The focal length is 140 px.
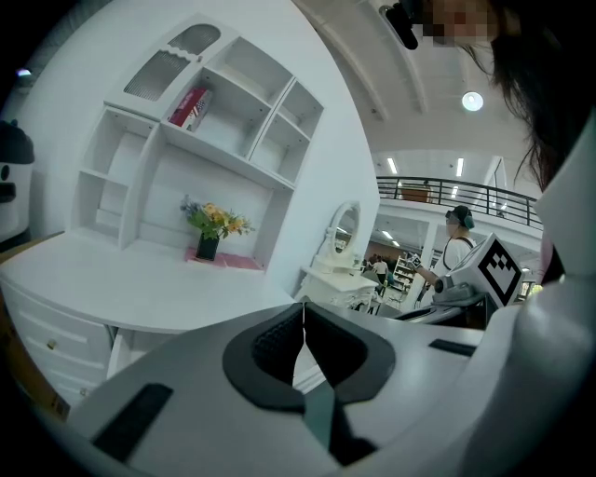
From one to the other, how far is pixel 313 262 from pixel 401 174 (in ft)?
18.350

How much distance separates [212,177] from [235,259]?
1.598 feet

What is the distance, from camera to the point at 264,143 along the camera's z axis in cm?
81.1

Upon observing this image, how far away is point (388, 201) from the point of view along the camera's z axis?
12.799ft

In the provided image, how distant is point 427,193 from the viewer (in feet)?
11.291

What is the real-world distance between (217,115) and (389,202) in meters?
4.631

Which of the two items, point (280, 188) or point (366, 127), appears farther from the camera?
point (366, 127)

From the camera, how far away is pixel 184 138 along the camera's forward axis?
41.9 centimetres

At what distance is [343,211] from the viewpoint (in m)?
1.474

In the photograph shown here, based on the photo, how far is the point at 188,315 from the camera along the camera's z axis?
0.884 ft

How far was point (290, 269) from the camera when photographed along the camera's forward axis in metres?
1.224

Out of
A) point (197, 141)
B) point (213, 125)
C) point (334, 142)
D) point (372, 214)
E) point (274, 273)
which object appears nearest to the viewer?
point (197, 141)

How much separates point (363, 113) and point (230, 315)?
252.06 inches

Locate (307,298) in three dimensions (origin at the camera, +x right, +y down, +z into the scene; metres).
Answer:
(0.070, 0.567, 1.204)

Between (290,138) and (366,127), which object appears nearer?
(290,138)

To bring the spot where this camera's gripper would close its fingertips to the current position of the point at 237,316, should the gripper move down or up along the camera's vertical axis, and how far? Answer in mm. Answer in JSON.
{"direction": "down", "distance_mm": 180}

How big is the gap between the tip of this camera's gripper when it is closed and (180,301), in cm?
40.7

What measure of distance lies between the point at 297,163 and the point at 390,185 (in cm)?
501.5

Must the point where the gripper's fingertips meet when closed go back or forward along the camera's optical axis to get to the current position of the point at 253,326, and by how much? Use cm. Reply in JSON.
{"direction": "back", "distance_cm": 3.9}

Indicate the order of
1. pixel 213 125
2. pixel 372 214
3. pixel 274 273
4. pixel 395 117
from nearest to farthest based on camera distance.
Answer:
1. pixel 213 125
2. pixel 274 273
3. pixel 372 214
4. pixel 395 117

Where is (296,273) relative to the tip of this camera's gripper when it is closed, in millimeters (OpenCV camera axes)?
(-40, 300, 1184)

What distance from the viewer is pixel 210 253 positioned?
617mm

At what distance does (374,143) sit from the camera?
4.479 meters

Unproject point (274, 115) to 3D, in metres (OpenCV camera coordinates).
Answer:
(-0.130, -0.610, 0.576)

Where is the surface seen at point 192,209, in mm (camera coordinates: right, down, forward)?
(-537, -133, 598)

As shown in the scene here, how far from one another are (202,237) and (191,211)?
6.08 inches

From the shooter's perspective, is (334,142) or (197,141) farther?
(334,142)
